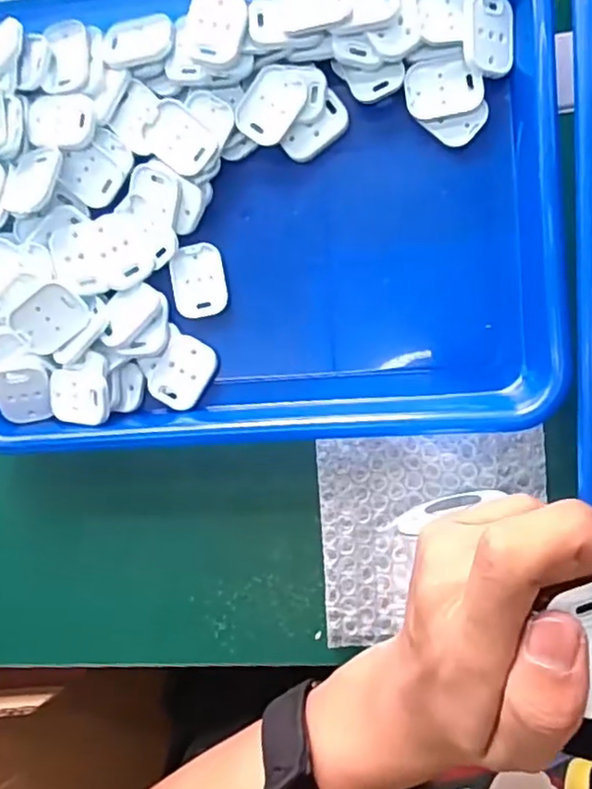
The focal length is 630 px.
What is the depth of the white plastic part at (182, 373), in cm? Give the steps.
Edges: (199, 340), (163, 404)
Physical size ≈ 4.2 cm
Size in pixels = sqrt((199 - 163)^2 + (404 - 340)^2) = 73 px
Depth = focal length * physical size / size in pixels = 630 * 4.2 / 73 = 36.2 cm
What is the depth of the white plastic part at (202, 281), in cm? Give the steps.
Edges: (192, 244), (204, 318)
Physical size ≈ 4.2 cm
Size in pixels = sqrt((204 - 192)^2 + (318 - 244)^2) = 75 px
Depth = focal length * physical size / size in pixels = 630 * 4.2 / 75 = 35.3 cm
